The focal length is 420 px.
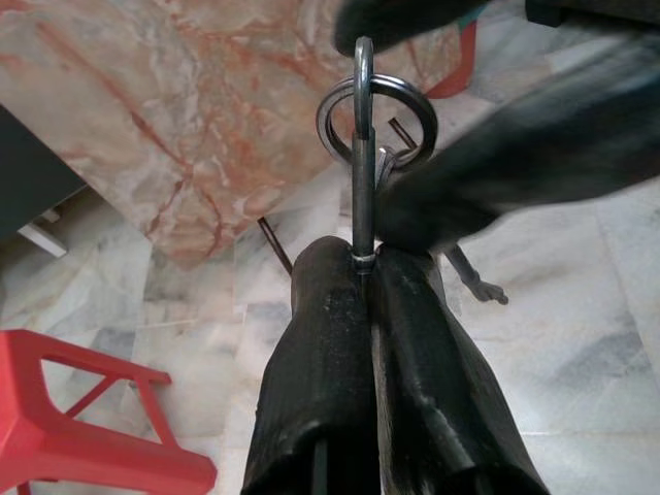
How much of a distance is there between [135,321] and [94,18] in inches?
33.17

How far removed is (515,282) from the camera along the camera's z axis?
0.912 metres

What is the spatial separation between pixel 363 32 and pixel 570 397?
0.836 meters

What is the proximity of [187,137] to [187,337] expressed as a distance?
1.885ft

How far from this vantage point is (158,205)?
803 mm

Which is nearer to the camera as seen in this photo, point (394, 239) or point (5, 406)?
point (394, 239)

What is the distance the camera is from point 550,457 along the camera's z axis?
0.712m

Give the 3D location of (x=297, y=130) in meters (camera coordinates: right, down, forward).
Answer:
(-0.076, -0.244, 0.886)

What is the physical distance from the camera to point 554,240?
940 millimetres

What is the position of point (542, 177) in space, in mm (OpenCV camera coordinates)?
(39, -13, 77)

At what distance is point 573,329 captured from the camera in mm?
816

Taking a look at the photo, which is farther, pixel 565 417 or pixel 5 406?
pixel 565 417

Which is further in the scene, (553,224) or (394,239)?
(553,224)

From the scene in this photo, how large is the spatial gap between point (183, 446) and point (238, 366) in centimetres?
20.6

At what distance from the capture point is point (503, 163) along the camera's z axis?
7.8 centimetres

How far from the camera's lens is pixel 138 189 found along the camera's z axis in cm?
76.7

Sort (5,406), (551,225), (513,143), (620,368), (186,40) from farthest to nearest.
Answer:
1. (551,225)
2. (620,368)
3. (186,40)
4. (5,406)
5. (513,143)

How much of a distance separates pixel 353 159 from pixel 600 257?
97.1 cm

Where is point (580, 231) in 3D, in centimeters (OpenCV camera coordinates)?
(55.1, -3.2, 93.4)

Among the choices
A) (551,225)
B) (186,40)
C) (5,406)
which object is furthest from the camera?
(551,225)

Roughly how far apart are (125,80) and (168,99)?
0.071m

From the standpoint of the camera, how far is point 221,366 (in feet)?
3.371

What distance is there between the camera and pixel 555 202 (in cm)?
8.0
